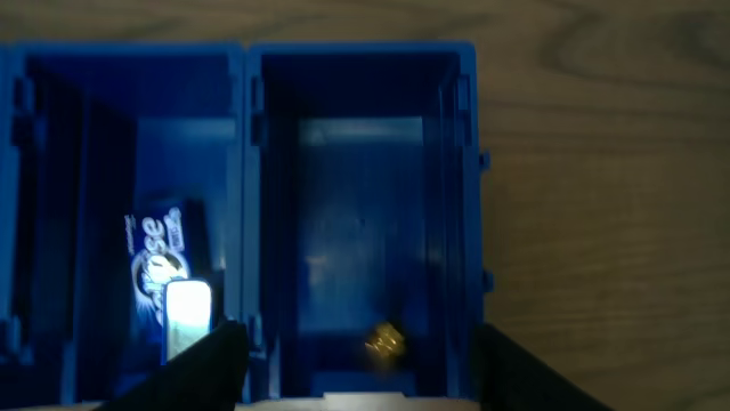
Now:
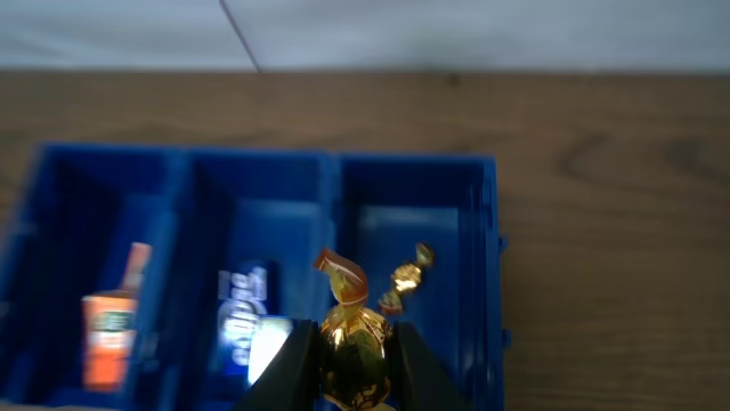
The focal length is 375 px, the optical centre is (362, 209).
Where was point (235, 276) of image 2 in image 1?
[146, 222]
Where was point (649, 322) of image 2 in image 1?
[631, 235]
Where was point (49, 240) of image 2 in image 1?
out of view
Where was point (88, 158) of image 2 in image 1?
out of view
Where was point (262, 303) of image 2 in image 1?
[181, 253]
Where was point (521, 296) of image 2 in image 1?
[496, 217]
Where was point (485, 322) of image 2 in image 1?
[462, 264]
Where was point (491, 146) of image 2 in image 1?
[461, 33]
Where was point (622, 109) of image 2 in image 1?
out of view
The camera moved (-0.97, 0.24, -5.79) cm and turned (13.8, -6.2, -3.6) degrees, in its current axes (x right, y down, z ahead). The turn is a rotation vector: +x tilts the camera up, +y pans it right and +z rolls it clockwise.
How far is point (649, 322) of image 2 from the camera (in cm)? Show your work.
Same point in image 1: (631, 235)
Lens distortion: small
Corrected for the turn = (631, 235) rotated by (-13.8, 6.2, 3.6) degrees = (711, 358)
Shift in x = 711 − 649 = 62 px
Pixels from centre = 711 − 362 = 349 px
Depth = (focal length × move right − pixels from centre × move ahead) ÷ shift = (375 × (-0.97) − 349 × (-5.79)) ÷ 62 = (-363.75 − (-2020.71)) ÷ 62 = 1656.96 ÷ 62 = 26.7 cm
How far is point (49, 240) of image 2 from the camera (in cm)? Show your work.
Same point in image 1: out of view, so can't triangulate
Estimated depth ≈ 24.9 cm
